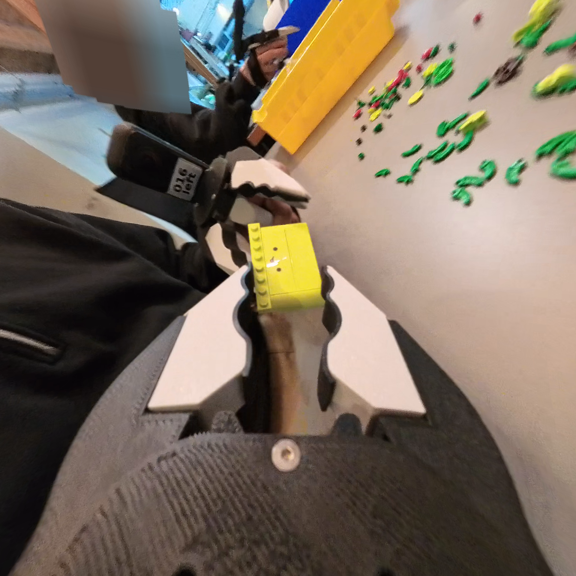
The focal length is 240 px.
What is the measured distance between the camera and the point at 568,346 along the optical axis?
10.1 cm

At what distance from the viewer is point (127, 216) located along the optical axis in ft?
10.071

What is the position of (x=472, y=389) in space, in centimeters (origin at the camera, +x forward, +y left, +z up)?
(11.7, -9.0, -4.9)

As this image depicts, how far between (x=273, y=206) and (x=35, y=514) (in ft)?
0.956

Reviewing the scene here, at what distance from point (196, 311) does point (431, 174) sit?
0.220 meters

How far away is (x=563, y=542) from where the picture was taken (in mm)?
80

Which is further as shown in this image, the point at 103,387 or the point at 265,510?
the point at 103,387

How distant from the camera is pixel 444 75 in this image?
0.834 feet

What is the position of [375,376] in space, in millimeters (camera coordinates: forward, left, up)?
(71, -26, -26)

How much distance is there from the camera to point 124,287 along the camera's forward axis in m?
0.274

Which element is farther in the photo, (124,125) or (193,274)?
(193,274)

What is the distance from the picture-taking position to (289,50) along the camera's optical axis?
0.687 metres

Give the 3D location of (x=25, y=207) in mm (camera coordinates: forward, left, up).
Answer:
(276, 299, 92)

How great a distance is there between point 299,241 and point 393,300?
80 mm

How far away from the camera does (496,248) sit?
0.459 ft

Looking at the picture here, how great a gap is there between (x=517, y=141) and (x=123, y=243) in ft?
1.504

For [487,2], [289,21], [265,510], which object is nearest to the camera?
[265,510]

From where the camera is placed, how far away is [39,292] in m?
0.223

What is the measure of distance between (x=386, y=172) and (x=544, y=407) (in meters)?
0.226

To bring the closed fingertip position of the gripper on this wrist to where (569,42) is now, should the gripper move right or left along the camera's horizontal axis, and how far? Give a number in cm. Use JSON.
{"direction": "right", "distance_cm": 19.4}

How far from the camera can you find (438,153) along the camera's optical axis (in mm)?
206

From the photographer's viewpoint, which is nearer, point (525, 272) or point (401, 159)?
point (525, 272)

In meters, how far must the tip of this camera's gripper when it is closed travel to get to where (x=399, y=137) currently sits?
0.226

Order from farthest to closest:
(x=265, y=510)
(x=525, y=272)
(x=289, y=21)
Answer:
(x=289, y=21) > (x=525, y=272) > (x=265, y=510)

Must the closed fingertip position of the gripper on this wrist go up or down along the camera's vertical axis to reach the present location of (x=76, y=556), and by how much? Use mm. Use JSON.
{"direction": "down", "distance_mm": 57}

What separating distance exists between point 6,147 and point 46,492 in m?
4.307

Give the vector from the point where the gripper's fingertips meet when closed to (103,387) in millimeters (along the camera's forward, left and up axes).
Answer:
(61, 164, -103)
